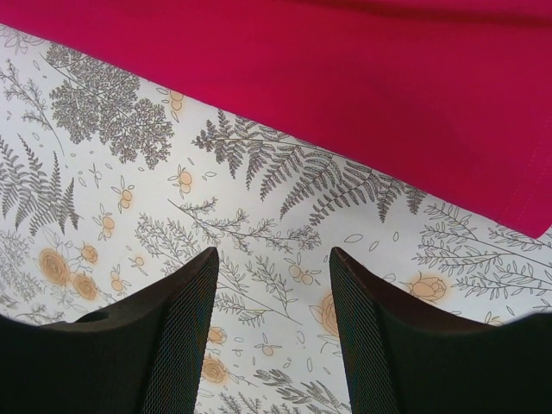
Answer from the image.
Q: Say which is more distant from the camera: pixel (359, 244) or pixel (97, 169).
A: pixel (97, 169)
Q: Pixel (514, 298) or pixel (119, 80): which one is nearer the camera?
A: pixel (514, 298)
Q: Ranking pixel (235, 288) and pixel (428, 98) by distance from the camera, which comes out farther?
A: pixel (235, 288)
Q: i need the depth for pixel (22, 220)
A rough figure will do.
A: around 33 cm
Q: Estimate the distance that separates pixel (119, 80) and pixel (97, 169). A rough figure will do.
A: around 8 cm
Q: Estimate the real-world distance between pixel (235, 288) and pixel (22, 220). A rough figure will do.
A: around 24 cm
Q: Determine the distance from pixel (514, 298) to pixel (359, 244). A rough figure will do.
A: around 9 cm
